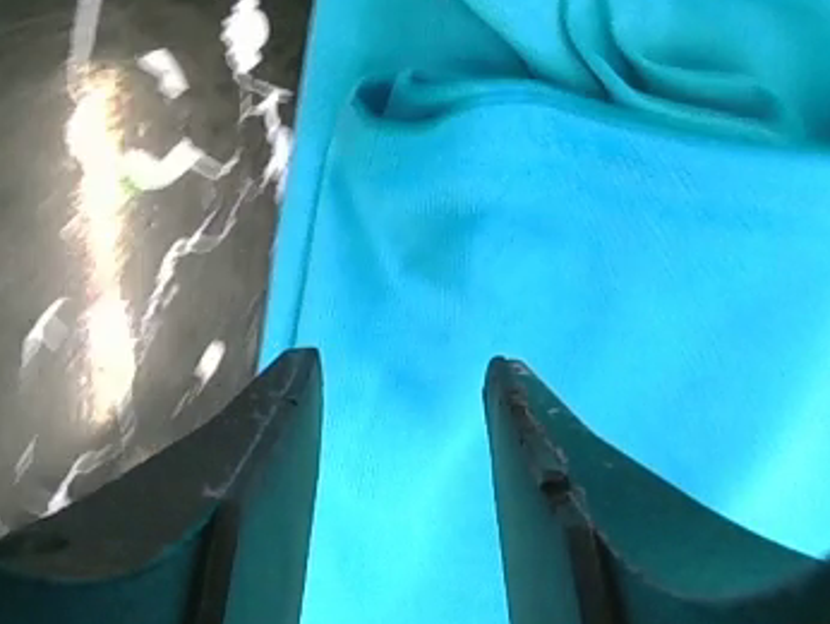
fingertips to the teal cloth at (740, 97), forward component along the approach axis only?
73 mm
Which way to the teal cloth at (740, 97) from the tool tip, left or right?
right
